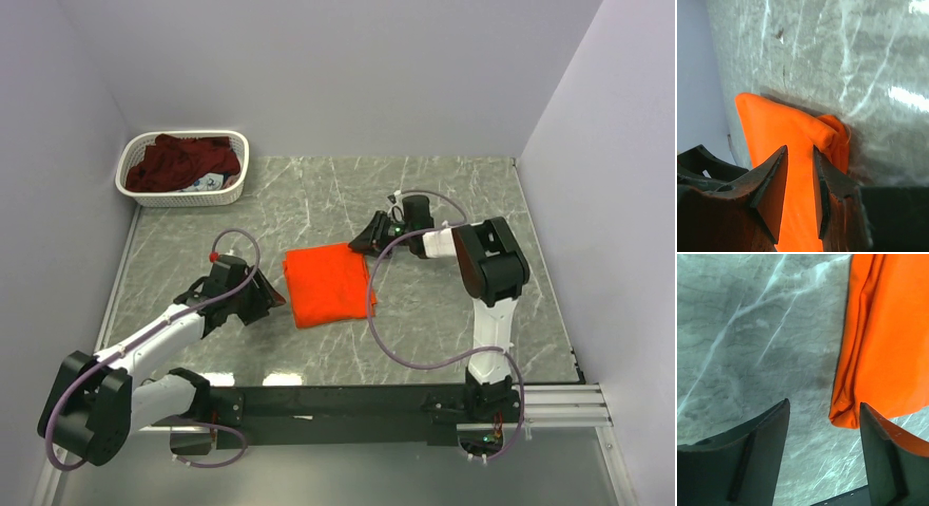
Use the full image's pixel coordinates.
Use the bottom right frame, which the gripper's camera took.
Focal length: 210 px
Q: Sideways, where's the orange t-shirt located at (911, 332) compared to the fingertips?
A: right: 8 centimeters
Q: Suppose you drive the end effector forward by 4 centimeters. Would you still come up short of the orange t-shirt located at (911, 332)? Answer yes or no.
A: yes
